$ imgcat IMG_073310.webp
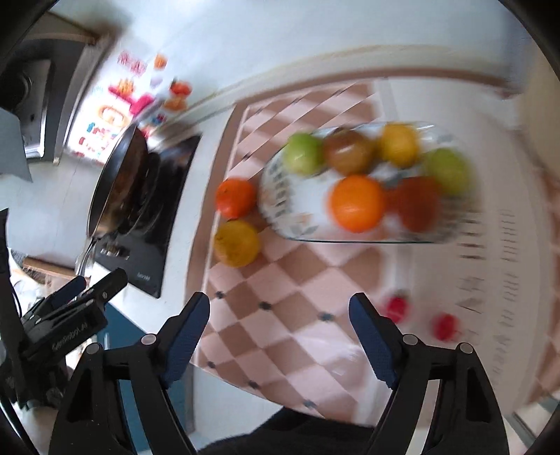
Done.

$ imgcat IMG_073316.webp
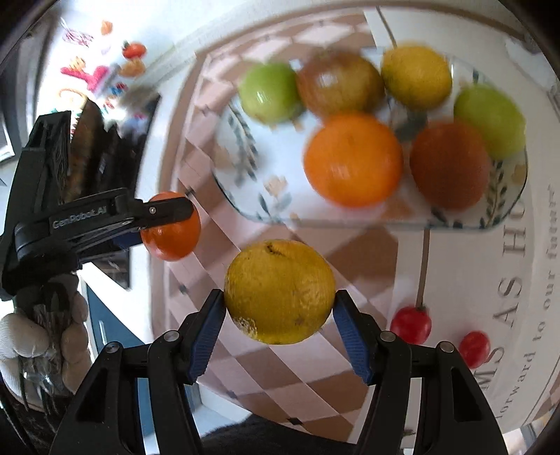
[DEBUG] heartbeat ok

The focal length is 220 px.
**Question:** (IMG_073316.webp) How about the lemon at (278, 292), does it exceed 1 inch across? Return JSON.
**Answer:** {"result": true}

